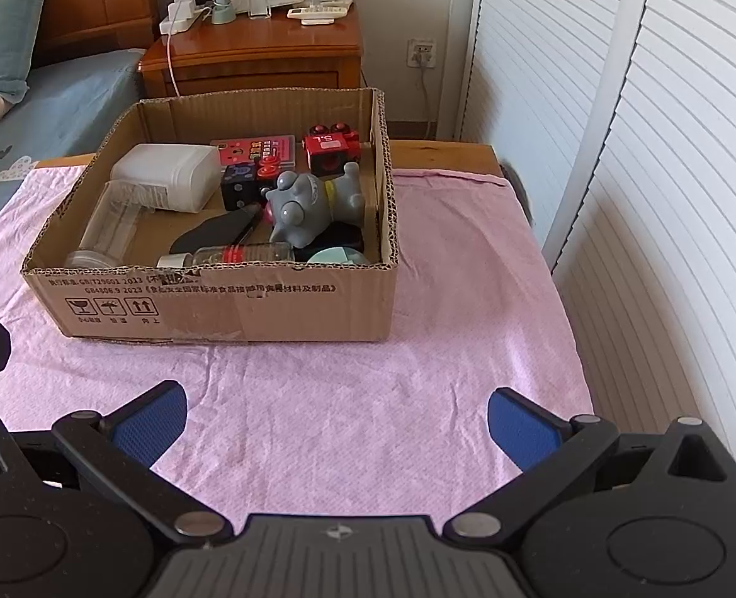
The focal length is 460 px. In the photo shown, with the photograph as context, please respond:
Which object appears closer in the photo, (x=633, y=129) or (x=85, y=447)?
(x=85, y=447)

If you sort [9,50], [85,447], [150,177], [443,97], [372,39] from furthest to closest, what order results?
[443,97]
[372,39]
[9,50]
[150,177]
[85,447]

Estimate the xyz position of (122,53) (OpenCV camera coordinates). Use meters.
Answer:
(-0.574, -0.581, 0.885)

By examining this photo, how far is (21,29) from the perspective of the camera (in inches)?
28.00

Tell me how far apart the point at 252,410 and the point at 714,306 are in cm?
41.4

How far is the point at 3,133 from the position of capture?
674 mm

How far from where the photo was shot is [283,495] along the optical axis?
0.251 m

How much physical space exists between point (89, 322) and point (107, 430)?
24.8 centimetres

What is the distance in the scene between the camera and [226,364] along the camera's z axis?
0.997 feet

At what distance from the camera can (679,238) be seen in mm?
408

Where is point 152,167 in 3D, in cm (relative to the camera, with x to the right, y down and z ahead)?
(-17.9, -10.9, 34.9)

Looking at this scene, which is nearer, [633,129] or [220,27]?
[633,129]

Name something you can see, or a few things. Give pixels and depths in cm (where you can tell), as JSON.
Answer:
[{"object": "white plastic container", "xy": [169, 175], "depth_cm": 34.5}, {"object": "wooden nightstand", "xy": [254, 49], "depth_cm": 82.0}, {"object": "black cube", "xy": [241, 184], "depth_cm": 36.1}, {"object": "red toy car", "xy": [332, 143], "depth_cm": 40.4}, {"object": "clear cup", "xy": [109, 225]}, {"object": "small bottle", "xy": [235, 253]}]

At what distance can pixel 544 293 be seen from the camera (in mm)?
354

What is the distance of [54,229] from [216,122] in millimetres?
210

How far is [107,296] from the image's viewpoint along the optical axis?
0.885 ft

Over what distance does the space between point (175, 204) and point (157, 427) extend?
0.955 ft

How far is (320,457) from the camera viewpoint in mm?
267
